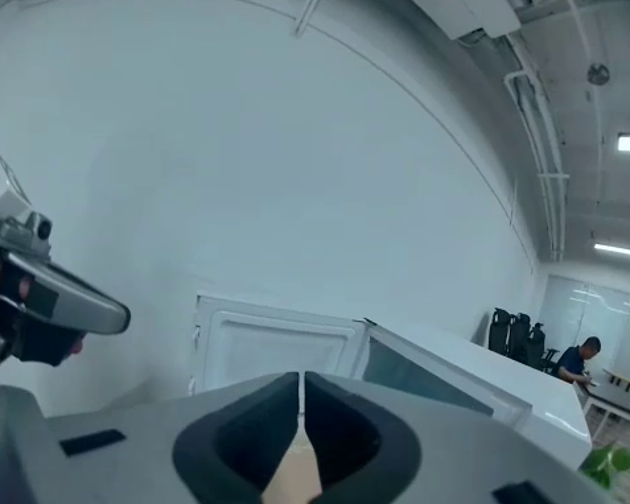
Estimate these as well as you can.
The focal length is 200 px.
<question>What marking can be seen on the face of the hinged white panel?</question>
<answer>It has a raised rectangular border with rounded corners.</answer>
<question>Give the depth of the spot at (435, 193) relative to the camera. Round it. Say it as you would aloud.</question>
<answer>one hundred three centimetres</answer>
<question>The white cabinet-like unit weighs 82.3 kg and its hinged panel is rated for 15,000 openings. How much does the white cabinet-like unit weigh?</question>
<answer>82.3 kg</answer>
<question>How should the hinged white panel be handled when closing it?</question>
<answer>Swing it gently by its edge, keeping fingers clear of the hinges.</answer>
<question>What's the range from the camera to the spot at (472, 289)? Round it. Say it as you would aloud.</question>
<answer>one hundred thirty-eight centimetres</answer>
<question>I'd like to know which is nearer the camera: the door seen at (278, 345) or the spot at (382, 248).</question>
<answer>the door seen at (278, 345)</answer>
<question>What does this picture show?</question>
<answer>A tilted wide-angle view of a white-walled room, with gripper jaws at the bottom, an open white cabinet-like unit in the middle and a person sitting far off at the right.</answer>
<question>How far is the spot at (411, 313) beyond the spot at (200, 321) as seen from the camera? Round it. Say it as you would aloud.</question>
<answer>seventy-three centimetres</answer>
